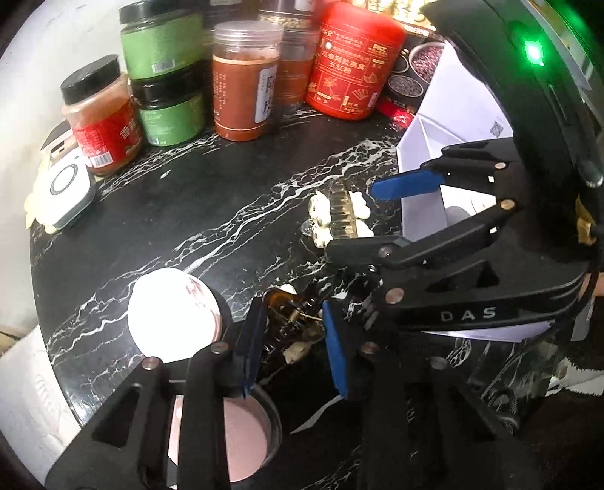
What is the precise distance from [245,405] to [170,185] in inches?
7.40

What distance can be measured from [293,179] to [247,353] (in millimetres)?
172

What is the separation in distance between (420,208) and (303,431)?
20.4 cm

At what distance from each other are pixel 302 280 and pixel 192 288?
0.08m

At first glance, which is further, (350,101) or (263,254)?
(350,101)

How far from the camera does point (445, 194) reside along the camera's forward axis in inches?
9.91

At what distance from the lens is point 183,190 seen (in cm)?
18.8

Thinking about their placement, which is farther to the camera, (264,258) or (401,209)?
(401,209)

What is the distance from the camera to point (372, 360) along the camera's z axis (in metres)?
0.07

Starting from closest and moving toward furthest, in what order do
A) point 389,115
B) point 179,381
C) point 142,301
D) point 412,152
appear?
point 179,381 → point 142,301 → point 412,152 → point 389,115

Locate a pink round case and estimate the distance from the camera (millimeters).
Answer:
[173, 315], 111 millimeters

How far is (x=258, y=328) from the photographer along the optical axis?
0.309 feet

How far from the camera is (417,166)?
20.7 centimetres

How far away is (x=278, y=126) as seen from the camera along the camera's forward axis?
25.1cm

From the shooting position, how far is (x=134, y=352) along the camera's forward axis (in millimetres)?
122

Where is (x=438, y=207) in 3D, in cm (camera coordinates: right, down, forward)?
(11.3, -2.8, 15.7)

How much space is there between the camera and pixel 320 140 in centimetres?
25.1

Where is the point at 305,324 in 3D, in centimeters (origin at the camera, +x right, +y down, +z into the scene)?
(0.6, 4.6, 12.4)
